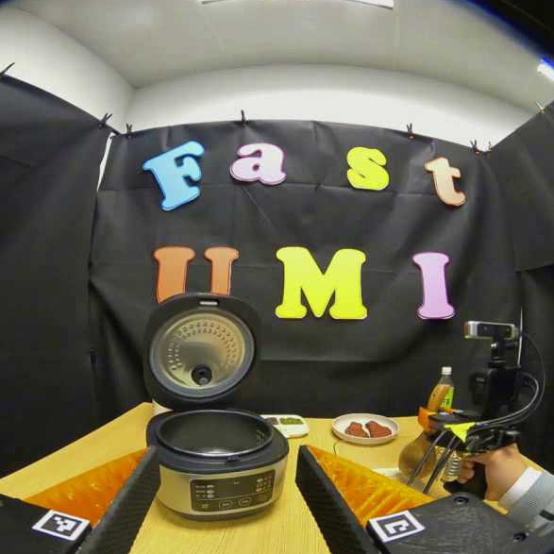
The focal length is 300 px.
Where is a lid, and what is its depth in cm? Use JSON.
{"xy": [201, 340], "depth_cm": 52.1}
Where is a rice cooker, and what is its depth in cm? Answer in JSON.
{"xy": [209, 432], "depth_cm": 49.7}
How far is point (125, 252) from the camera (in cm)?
108.2
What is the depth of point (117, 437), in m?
0.657
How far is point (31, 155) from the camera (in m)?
0.712
